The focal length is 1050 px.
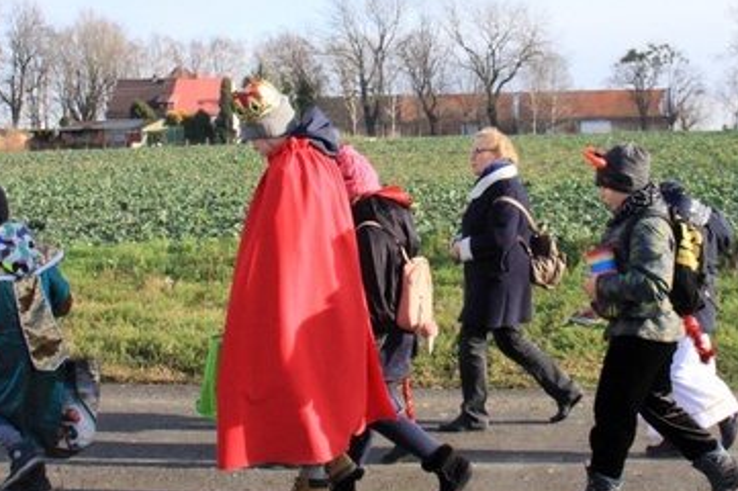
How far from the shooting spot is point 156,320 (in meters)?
10.1

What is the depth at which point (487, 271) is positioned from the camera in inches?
253

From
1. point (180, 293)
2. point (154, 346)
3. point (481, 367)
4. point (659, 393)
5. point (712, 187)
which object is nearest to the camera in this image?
point (659, 393)

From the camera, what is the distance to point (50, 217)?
18.3 meters

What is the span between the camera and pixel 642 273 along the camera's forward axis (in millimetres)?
4556

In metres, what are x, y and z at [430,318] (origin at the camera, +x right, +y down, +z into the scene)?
(0.33, 0.38, 5.58)

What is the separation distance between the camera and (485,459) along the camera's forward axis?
605 centimetres

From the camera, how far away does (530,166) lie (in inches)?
1422

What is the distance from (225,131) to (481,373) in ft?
234

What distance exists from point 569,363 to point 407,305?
3291 mm

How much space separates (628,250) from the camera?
4639 mm

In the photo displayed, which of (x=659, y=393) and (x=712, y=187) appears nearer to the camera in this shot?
(x=659, y=393)

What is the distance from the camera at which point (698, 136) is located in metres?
55.6

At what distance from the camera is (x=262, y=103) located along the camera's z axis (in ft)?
16.6

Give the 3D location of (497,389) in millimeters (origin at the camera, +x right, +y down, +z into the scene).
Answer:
(958, 1065, 7753)

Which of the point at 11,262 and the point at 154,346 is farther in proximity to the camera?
the point at 154,346

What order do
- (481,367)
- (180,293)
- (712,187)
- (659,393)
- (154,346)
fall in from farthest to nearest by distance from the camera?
(712,187) > (180,293) > (154,346) > (481,367) > (659,393)

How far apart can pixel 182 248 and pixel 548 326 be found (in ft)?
20.6

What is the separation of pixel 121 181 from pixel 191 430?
2688cm

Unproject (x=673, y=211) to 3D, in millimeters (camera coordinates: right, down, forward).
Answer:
(1438, -158, 4840)

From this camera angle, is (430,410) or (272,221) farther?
(430,410)

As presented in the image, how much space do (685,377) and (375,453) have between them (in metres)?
1.99

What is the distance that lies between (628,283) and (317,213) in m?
1.47
